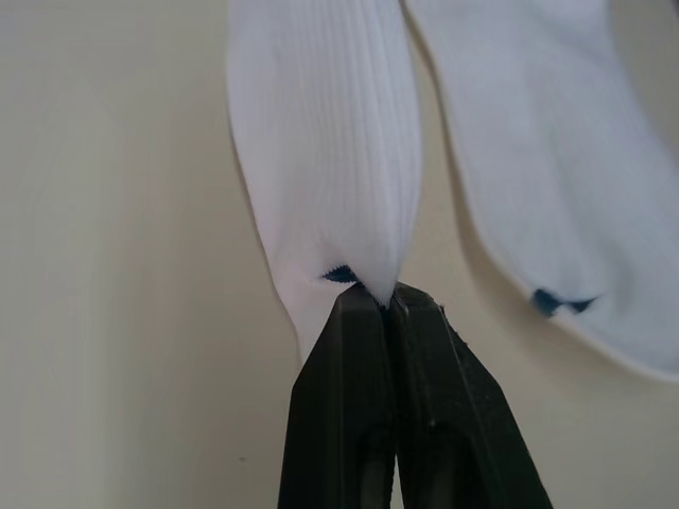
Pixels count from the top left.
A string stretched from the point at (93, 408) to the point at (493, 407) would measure 14 centimetres.
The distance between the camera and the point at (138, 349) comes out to 15 centimetres.
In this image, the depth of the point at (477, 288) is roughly 15 centimetres.
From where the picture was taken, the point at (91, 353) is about 15 centimetres away.
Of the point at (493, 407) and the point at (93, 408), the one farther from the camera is the point at (93, 408).
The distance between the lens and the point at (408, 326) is 7 centimetres.
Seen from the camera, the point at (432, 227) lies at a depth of 16 centimetres.
